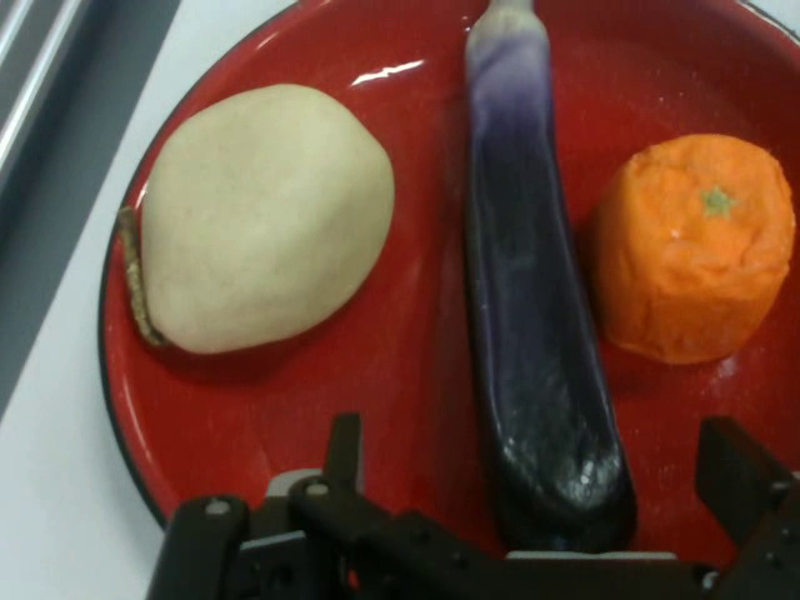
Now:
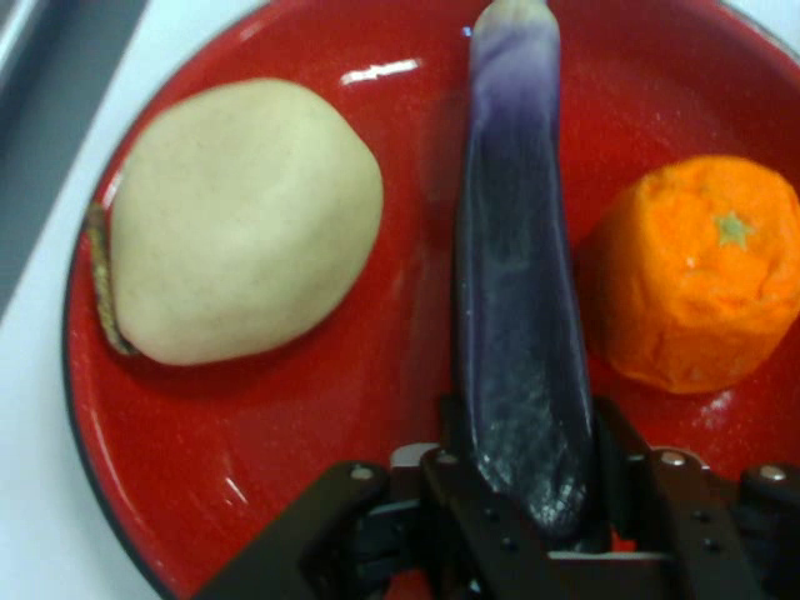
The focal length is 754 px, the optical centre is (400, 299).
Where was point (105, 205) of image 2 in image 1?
[136, 207]
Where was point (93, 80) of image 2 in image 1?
[125, 94]
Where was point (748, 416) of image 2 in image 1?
[752, 385]
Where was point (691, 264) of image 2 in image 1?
[675, 235]
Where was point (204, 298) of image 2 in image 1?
[227, 288]
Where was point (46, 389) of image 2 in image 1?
[92, 381]
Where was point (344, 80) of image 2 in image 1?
[356, 81]
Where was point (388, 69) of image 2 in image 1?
[398, 68]
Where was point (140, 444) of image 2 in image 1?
[177, 426]
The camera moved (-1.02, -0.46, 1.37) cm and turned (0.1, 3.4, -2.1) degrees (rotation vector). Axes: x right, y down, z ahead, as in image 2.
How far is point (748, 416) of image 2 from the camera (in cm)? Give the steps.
In image 1: (752, 385)
Lens distortion: small
Corrected for the turn = (752, 385) rotated by (-0.1, -3.4, 2.1) degrees = (696, 396)
Parallax in x = 696 - 748 = -52 px
Pixels from centre = 696 - 400 = 296 px
Depth = (focal length · move right - pixels from centre · move ahead) / parallax = (754 · (-1.02) - 296 · 1.37) / (-52) = (-769.08 - 405.52) / (-52) = -1174.6 / (-52) = 22.6 cm
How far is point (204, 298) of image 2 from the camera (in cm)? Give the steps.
In image 1: (227, 288)
Lens distortion: small
Corrected for the turn = (227, 288) rotated by (-0.1, -3.4, 2.1) degrees = (180, 282)
Parallax in x = 180 - 204 = -24 px
Pixels from centre = 180 - 400 = -220 px
Depth = (focal length · move right - pixels from centre · move ahead) / parallax = (754 · (-1.02) - (-220) · 1.37) / (-24) = (-769.08 - (-301.4)) / (-24) = -467.68 / (-24) = 19.5 cm
